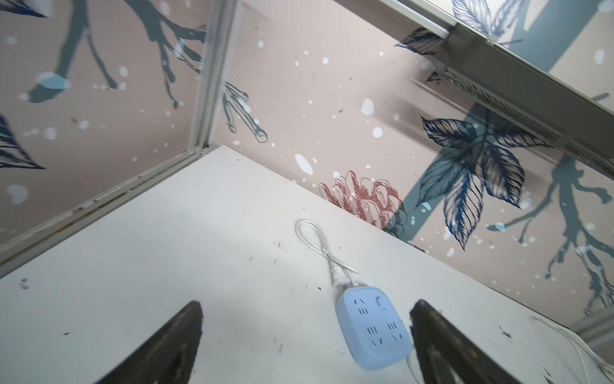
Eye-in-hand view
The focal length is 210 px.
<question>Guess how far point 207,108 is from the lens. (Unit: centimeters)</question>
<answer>52.7 centimeters</answer>
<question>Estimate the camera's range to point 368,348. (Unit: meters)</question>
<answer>0.283 meters</answer>
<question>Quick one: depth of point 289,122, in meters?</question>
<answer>0.539 meters</answer>
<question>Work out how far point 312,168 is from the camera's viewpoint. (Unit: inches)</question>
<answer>22.9 inches</answer>
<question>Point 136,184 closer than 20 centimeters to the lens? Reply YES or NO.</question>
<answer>NO</answer>
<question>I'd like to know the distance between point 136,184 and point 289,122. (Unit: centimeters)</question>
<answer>34.6 centimeters</answer>
